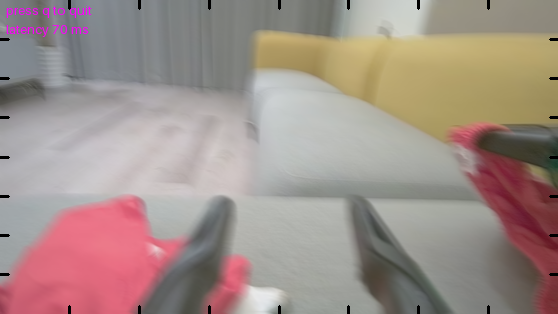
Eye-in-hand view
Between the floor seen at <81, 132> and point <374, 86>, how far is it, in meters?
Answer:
1.645 m
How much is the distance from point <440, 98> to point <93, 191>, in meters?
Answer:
1.287 m
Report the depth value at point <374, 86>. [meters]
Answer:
1.584 m
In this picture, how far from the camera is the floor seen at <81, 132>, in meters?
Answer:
1.715 m
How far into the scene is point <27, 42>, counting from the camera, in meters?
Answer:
2.228 m
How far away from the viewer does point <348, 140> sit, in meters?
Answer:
0.741 m
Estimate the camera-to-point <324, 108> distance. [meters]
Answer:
1.095 m
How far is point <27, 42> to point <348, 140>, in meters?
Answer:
2.628 m
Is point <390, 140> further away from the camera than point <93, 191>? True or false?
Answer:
false
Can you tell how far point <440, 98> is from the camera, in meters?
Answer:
1.014 m
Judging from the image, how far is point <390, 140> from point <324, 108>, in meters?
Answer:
0.375 m
